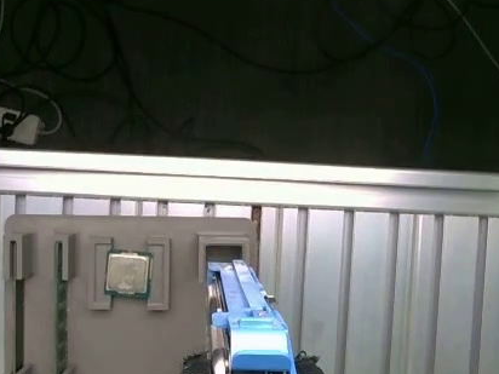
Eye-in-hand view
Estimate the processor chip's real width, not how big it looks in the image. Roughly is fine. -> Approx. 3 centimeters.
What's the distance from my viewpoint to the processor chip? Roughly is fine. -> Approx. 38 centimeters.
